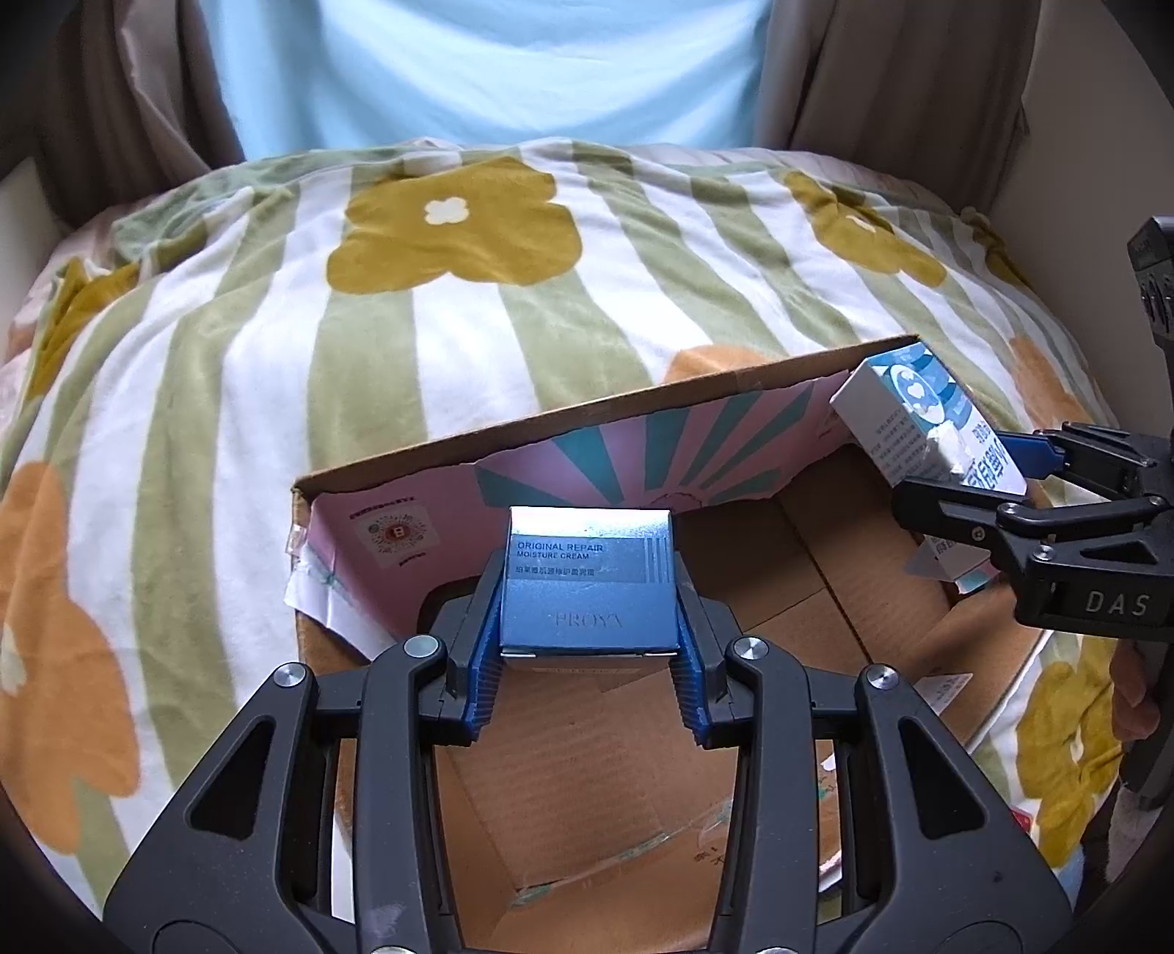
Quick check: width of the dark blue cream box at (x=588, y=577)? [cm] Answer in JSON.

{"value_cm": 3.6}

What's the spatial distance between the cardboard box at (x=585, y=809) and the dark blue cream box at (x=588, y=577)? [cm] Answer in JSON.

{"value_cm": 14.2}

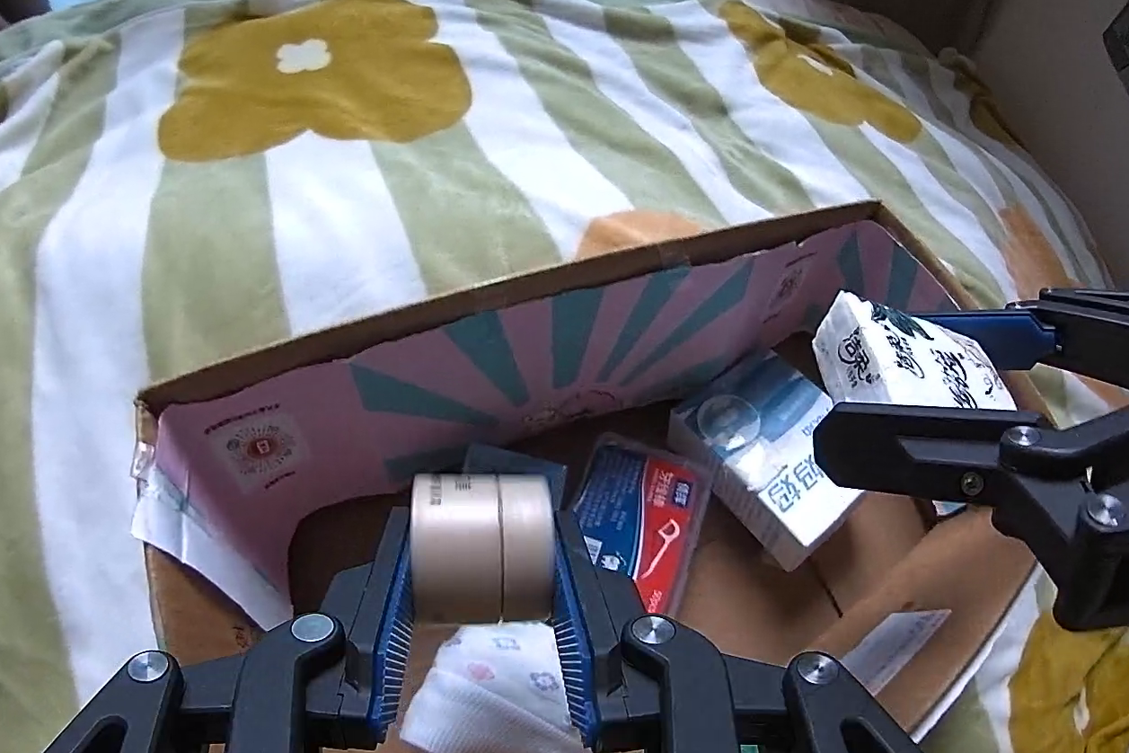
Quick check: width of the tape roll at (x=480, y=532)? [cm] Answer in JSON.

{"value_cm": 2.8}

